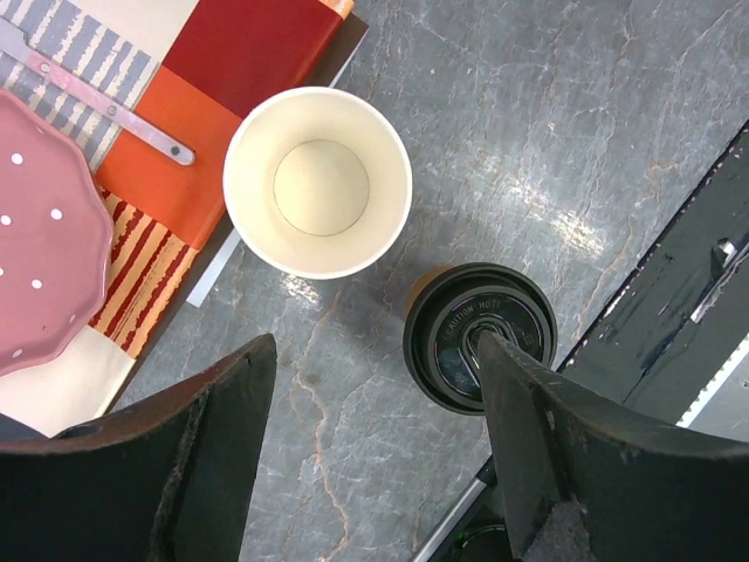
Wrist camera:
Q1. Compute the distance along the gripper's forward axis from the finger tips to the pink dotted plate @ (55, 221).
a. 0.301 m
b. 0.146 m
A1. b

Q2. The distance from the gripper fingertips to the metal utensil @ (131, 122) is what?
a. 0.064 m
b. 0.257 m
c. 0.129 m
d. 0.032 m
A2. b

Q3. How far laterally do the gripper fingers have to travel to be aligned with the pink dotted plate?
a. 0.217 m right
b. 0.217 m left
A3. b

